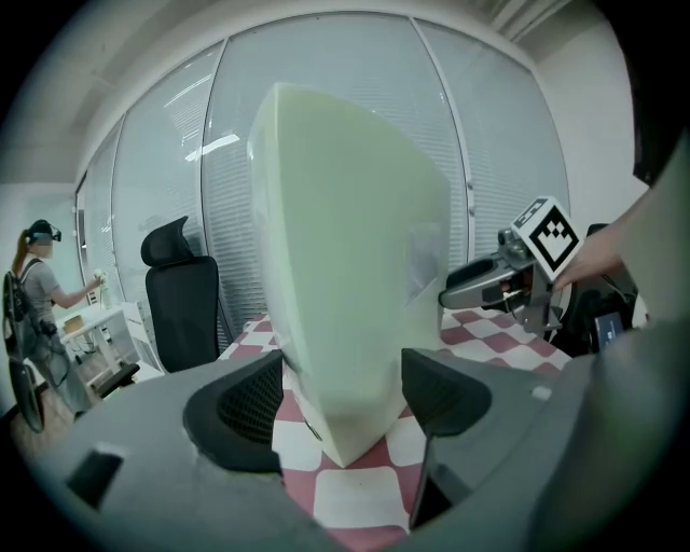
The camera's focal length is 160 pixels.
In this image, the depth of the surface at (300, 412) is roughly 8.2 inches.
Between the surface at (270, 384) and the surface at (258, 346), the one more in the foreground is the surface at (270, 384).
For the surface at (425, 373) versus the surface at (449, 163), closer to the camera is the surface at (425, 373).
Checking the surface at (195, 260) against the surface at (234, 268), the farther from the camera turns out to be the surface at (234, 268).
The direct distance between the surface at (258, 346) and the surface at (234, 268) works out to 15.1 inches.
